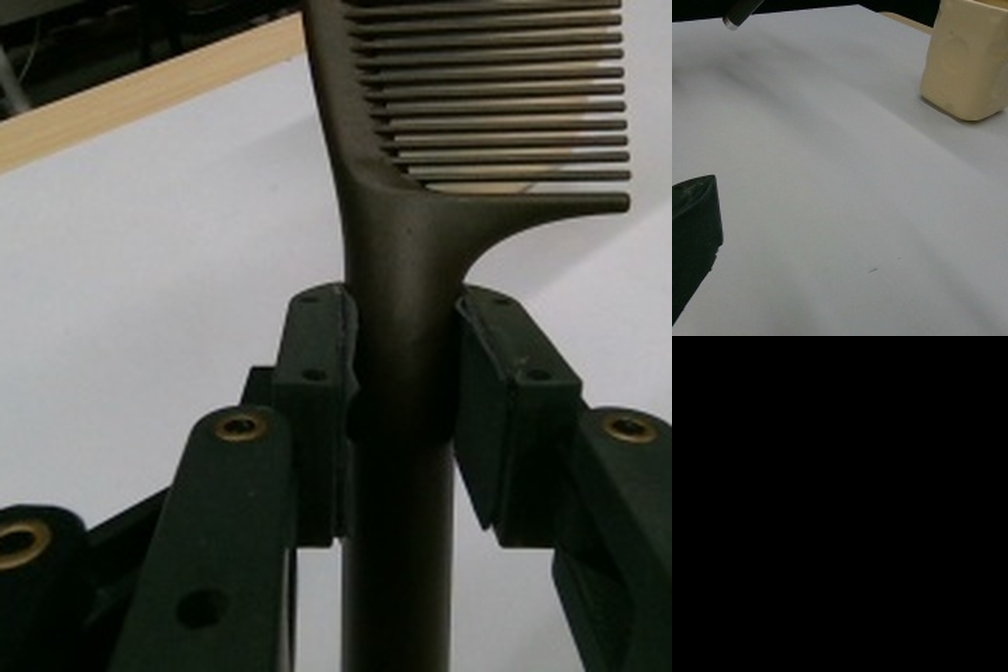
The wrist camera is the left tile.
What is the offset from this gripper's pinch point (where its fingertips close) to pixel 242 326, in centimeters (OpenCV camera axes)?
(-5.2, -0.6, 14.1)

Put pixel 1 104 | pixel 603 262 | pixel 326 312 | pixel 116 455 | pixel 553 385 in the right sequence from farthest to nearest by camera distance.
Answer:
pixel 1 104, pixel 603 262, pixel 116 455, pixel 326 312, pixel 553 385

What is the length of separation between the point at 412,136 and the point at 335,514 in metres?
0.067

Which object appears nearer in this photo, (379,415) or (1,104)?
(379,415)

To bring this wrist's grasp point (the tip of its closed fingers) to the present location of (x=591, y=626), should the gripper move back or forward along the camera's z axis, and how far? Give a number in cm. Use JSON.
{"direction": "back", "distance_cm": 4.4}

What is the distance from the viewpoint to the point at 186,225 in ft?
0.971

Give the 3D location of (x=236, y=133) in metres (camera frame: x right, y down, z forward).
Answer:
(-0.056, -0.114, 0.344)

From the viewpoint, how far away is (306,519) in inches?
3.17

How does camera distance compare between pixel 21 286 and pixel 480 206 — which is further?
pixel 21 286

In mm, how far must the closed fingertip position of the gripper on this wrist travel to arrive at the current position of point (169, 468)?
132

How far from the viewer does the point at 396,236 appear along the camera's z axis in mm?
99

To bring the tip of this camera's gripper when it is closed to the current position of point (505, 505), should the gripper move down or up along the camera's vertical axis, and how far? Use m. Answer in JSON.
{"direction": "down", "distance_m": 0.021}

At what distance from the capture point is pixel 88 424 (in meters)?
0.227

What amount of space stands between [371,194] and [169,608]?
7.1 cm

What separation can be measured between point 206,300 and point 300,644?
144 millimetres

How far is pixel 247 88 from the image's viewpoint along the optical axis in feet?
1.231

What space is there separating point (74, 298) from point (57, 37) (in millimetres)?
1948

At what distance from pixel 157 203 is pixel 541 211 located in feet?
0.811

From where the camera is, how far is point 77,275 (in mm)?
278

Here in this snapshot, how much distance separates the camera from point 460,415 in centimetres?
9.9

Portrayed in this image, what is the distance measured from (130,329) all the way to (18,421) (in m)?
0.054

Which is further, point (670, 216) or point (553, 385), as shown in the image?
point (670, 216)

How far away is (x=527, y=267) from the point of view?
26.3 centimetres

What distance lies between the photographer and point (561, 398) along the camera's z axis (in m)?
0.076

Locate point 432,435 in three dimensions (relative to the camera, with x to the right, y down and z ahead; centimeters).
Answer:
(1.6, 1.6, 9.9)

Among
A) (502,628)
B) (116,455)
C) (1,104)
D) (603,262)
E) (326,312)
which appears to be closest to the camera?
(326,312)

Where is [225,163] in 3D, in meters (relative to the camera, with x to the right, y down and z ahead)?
(-0.059, -0.092, 0.326)
